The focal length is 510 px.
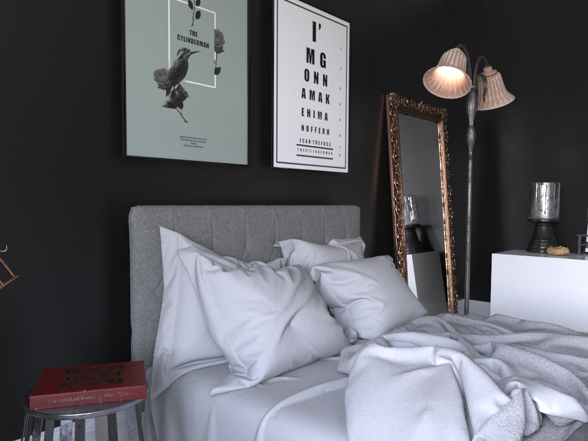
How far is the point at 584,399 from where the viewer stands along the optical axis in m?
1.66

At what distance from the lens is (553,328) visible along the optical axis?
8.24 feet

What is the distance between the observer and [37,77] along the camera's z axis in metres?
2.11

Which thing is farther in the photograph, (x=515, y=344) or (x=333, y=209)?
(x=333, y=209)

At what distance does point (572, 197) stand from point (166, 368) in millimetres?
3970

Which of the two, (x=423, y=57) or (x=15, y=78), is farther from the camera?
(x=423, y=57)

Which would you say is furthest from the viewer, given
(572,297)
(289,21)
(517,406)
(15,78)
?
(572,297)

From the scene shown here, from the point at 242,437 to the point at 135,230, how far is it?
1035 mm

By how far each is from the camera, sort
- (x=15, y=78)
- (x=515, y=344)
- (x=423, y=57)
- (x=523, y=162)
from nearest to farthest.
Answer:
(x=15, y=78) → (x=515, y=344) → (x=423, y=57) → (x=523, y=162)

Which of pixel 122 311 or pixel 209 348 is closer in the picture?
pixel 209 348

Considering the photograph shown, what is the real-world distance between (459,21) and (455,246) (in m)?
2.20

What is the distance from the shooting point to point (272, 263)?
2.80m

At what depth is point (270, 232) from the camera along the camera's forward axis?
2917 millimetres

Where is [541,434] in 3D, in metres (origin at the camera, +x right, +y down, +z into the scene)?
(0.71, 0.59, 1.47)

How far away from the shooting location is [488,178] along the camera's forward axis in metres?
5.08

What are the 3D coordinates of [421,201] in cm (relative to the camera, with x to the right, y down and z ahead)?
(109, -25, 436)

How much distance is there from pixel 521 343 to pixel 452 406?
86 centimetres

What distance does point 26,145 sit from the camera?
209 cm

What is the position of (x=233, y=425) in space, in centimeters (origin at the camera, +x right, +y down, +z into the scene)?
(-22, 72, 190)

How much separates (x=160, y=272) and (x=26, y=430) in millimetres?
867

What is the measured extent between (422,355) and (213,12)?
2036 mm

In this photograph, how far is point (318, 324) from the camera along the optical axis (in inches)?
90.3

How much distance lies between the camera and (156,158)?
2481 millimetres
